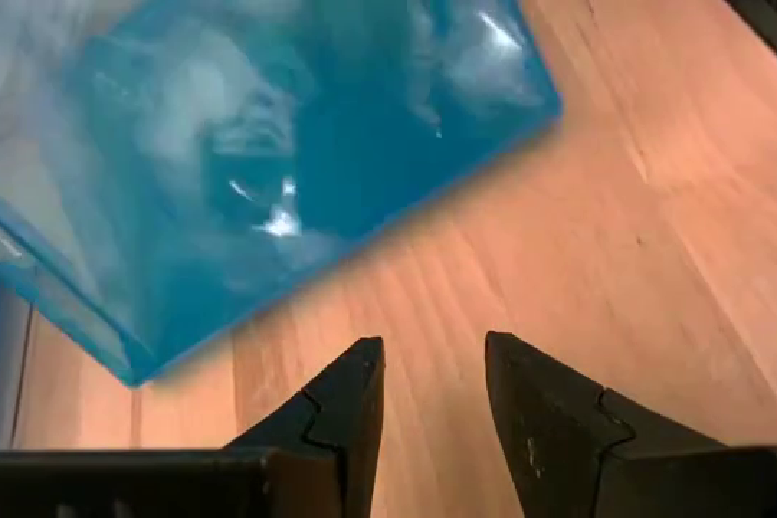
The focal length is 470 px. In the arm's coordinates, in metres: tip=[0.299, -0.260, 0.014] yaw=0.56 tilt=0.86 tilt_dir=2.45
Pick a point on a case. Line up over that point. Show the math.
Case: pixel (255, 157)
Where the gripper would land: (456, 370)
Error right in the image: about -0.049 m
Error up in the image: about 0.060 m
Image right, in the arm's axes = (cos(yaw), sin(yaw)) = (cos(0.56), sin(0.56)) = (0.847, 0.531)
Image up, in the arm's axes = (-sin(yaw), cos(yaw)) = (-0.531, 0.847)
Move = error right * image right + error up * image up = -0.049 * (0.847, 0.531) + 0.060 * (-0.531, 0.847) = (-0.073, 0.025) m
New position = tip + move = (0.299, -0.260) + (-0.073, 0.025) = (0.226, -0.235) m
Length of the move = sqrt((-0.073)^2 + 0.025^2) = 0.077 m
Lined up to begin with (within 0.02 m)? 0.077 >= 0.02, so no
